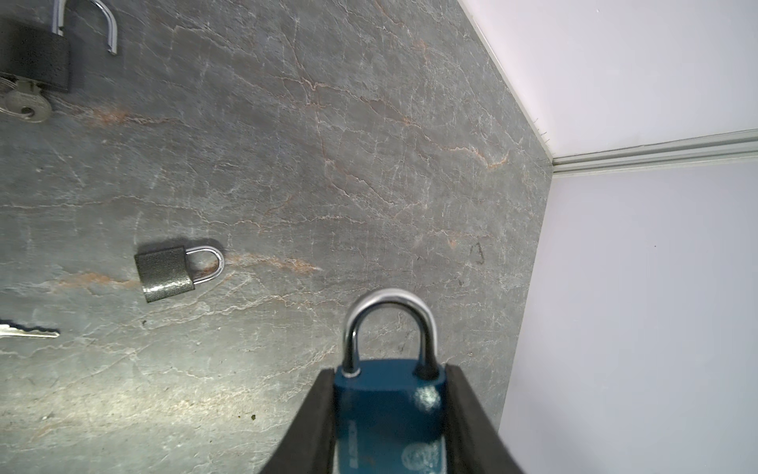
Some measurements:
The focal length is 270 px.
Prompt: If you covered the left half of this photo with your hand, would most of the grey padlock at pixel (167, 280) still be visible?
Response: No

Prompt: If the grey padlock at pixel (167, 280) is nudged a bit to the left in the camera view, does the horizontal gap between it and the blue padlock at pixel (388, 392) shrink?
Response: No

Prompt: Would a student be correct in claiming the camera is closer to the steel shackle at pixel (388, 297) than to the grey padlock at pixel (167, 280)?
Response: Yes

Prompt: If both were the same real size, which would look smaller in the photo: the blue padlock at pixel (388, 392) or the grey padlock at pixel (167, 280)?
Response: The grey padlock

